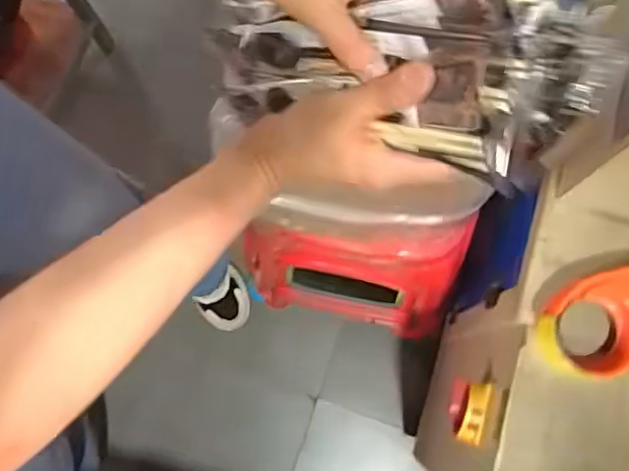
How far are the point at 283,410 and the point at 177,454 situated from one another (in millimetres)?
220

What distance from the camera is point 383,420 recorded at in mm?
1198

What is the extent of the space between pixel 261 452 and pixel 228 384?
0.144m

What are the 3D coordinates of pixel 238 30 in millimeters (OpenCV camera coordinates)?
(-51, -137, 412)

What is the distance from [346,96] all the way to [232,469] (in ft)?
3.400

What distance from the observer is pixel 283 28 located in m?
0.388

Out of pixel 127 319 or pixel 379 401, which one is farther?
pixel 379 401

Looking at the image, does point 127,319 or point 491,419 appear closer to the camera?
point 127,319

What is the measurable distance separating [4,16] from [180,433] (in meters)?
0.842

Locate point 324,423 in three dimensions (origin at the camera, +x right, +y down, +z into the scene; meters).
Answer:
(0.020, 0.362, 1.225)

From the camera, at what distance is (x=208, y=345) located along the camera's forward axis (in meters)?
1.290

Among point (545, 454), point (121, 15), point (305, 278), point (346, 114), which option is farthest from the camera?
point (121, 15)

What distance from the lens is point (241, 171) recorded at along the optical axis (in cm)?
36.9

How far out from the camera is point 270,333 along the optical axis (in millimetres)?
1284

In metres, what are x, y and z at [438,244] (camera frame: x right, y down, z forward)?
(0.148, 0.010, 0.740)

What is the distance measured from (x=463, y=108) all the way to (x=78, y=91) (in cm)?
122.8

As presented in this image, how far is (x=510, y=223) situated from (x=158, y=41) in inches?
31.85

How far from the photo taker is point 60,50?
1318 millimetres

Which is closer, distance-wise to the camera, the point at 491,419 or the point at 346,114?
the point at 346,114

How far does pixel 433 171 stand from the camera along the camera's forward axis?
35.7 centimetres

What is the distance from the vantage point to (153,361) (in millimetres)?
1282

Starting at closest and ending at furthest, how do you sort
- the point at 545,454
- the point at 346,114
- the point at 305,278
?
the point at 346,114 → the point at 545,454 → the point at 305,278

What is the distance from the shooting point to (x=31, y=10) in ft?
4.155
